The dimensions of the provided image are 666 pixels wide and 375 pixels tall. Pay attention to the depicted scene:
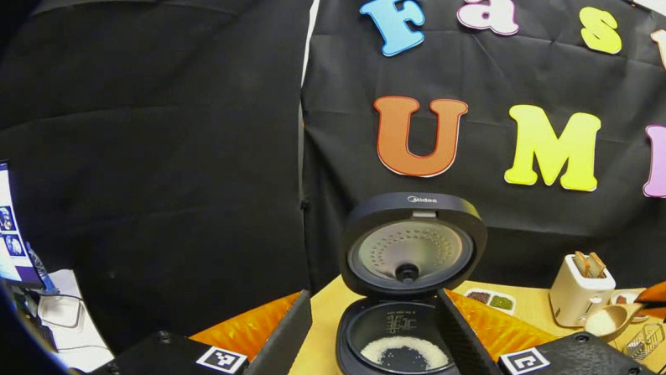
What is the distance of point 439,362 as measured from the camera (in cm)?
35.3

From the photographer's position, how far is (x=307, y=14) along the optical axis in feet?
2.81

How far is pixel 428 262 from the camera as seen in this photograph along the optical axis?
1.295 ft

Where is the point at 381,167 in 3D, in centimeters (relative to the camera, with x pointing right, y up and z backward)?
(16.6, 7.9, -91.1)

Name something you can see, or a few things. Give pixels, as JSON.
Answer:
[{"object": "cooker", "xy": [398, 370]}]

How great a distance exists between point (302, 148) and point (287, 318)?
3.082 feet

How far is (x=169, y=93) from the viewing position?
1.922ft

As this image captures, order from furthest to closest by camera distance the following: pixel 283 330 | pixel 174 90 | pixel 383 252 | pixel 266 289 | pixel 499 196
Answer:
pixel 266 289 > pixel 499 196 > pixel 174 90 > pixel 383 252 > pixel 283 330

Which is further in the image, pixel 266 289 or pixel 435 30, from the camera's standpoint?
pixel 266 289

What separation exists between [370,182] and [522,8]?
95.2 cm

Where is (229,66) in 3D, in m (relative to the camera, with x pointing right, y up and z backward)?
(-0.337, 0.408, -0.704)

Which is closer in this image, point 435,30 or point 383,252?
point 383,252

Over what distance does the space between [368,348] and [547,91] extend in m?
0.96

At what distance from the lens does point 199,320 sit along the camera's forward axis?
739 millimetres

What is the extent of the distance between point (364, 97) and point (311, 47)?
0.33 metres

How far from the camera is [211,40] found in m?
0.62

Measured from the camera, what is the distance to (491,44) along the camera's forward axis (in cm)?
66.7

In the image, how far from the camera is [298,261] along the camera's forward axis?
109.2 cm
